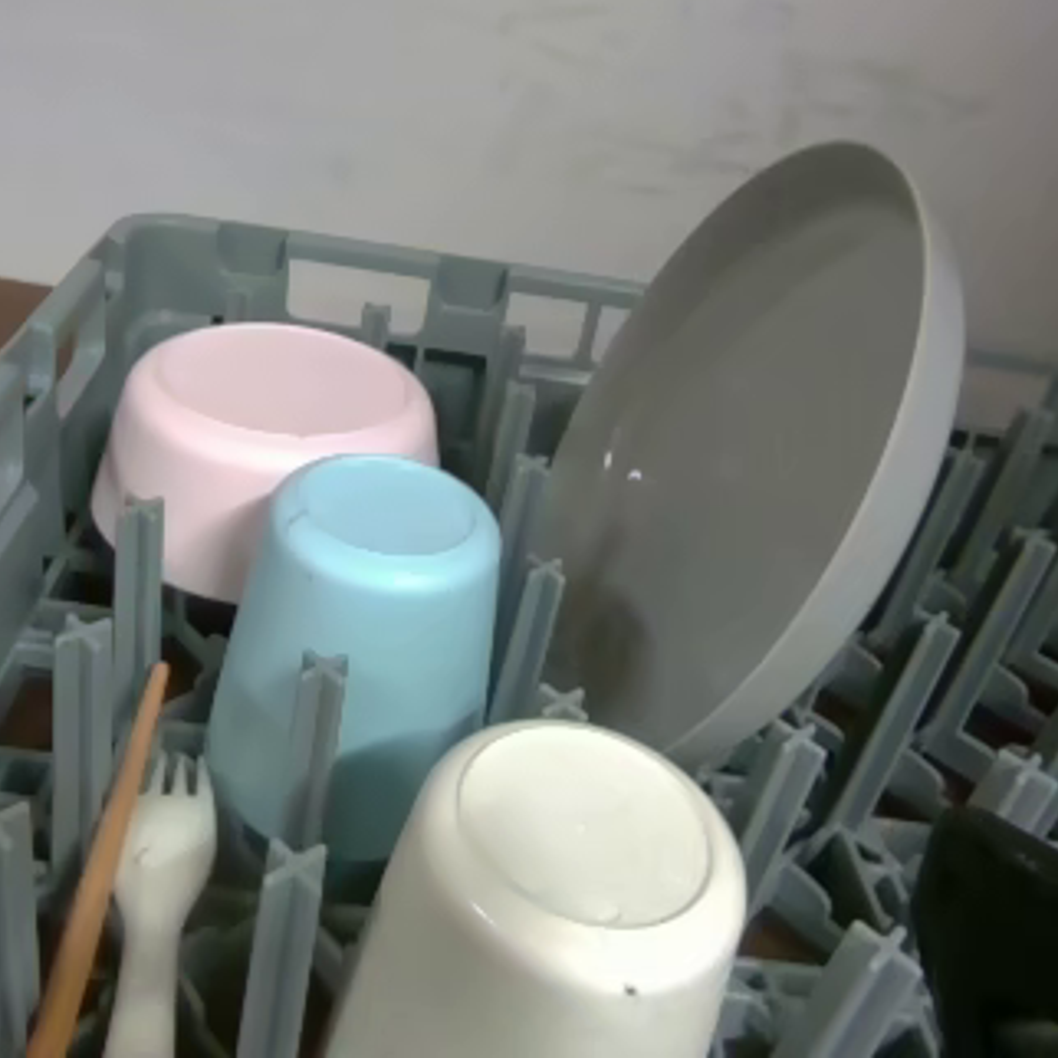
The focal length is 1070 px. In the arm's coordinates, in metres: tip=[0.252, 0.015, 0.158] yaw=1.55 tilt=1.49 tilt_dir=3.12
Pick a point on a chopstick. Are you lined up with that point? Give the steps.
Chopstick: pixel (90, 895)
Going straight down, the gripper lands: below the picture
Offset right in the picture ≈ -0.049 m
Offset up in the picture ≈ 0.089 m
Picture right, in the arm's axes = (cos(yaw), sin(yaw)) = (cos(1.55), sin(1.55)) = (0.021, 1.000)
Picture up, in the arm's axes = (-sin(yaw), cos(yaw)) = (-1.000, 0.021)
Move = offset right × picture right + offset up × picture up = -0.049 × (0.021, 1.000) + 0.089 × (-1.000, 0.021) = (-0.090, -0.047) m
Target = tip + move = (0.252, 0.015) + (-0.090, -0.047) = (0.162, -0.032) m
Length of the move = √((-0.090)² + (-0.047)²) = 0.102 m
Lined up (within 0.02 m)? 0.102 ≥ 0.02, so no
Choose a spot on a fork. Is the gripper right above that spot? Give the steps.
Fork: pixel (165, 872)
Going straight down, the gripper lands: below the picture
Offset right in the picture ≈ -0.035 m
Offset up in the picture ≈ 0.101 m
Picture right, in the arm's axes = (cos(yaw), sin(yaw)) = (cos(1.55), sin(1.55)) = (0.021, 1.000)
Picture up, in the arm's axes = (-sin(yaw), cos(yaw)) = (-1.000, 0.021)
Move = offset right × picture right + offset up × picture up = -0.035 × (0.021, 1.000) + 0.101 × (-1.000, 0.021) = (-0.102, -0.033) m
Target = tip + move = (0.252, 0.015) + (-0.102, -0.033) = (0.150, -0.018) m
Length of the move = √((-0.102)² + (-0.033)²) = 0.107 m
Lined up (within 0.02 m)? 0.107 ≥ 0.02, so no
